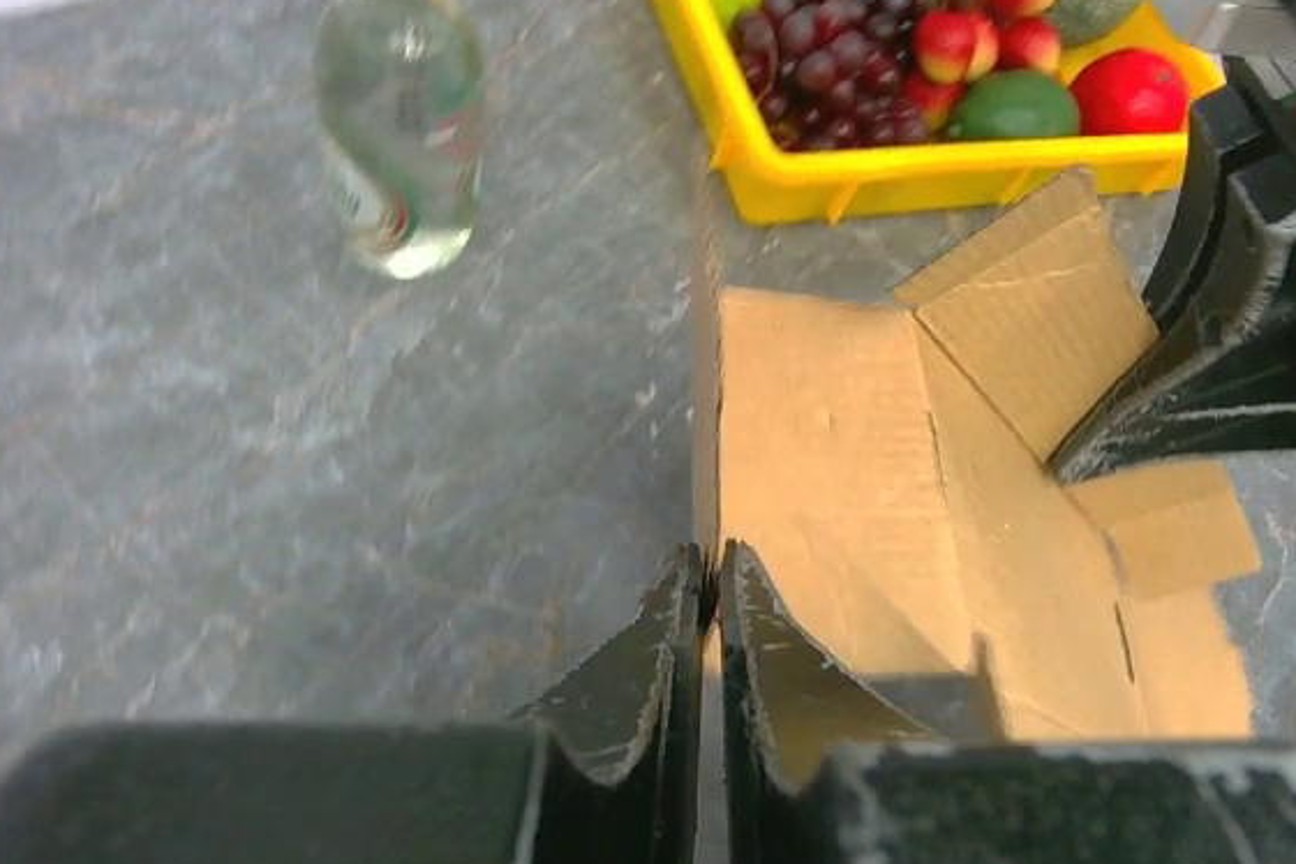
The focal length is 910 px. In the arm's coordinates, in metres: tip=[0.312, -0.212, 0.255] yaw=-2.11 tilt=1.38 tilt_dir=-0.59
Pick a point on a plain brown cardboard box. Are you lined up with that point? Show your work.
Plain brown cardboard box: pixel (876, 440)
Where the gripper would land if lowered straight down: (564, 794)
Error right in the image ≈ 0.042 m
Error up in the image ≈ 0.043 m
Image right, in the arm's axes = (cos(yaw), sin(yaw)) = (cos(-2.11), sin(-2.11)) = (-0.513, -0.858)
Image up, in the arm's axes = (-sin(yaw), cos(yaw)) = (0.858, -0.513)
Move = error right × image right + error up × image up = 0.042 × (-0.513, -0.858) + 0.043 × (0.858, -0.513) = (0.015, -0.058) m
New position = tip + move = (0.312, -0.212) + (0.015, -0.058) = (0.327, -0.270) m
Distance to move = √(0.015² + (-0.058)²) = 0.060 m
Lined up (within 0.02 m)? 0.060 ≥ 0.02, so no
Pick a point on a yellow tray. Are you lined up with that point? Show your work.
Yellow tray: pixel (779, 185)
Where the gripper would land if lowered straight down: (564, 794)
Error right in the image ≈ 0.079 m
Error up in the image ≈ 0.283 m
Image right, in the arm's axes = (cos(yaw), sin(yaw)) = (cos(-2.11), sin(-2.11)) = (-0.513, -0.858)
Image up, in the arm's axes = (-sin(yaw), cos(yaw)) = (0.858, -0.513)
Move = error right × image right + error up × image up = 0.079 × (-0.513, -0.858) + 0.283 × (0.858, -0.513) = (0.202, -0.213) m
New position = tip + move = (0.312, -0.212) + (0.202, -0.213) = (0.514, -0.425) m
Distance to move = √(0.202² + (-0.213)²) = 0.294 m
Lined up (within 0.02 m)? 0.294 ≥ 0.02, so no
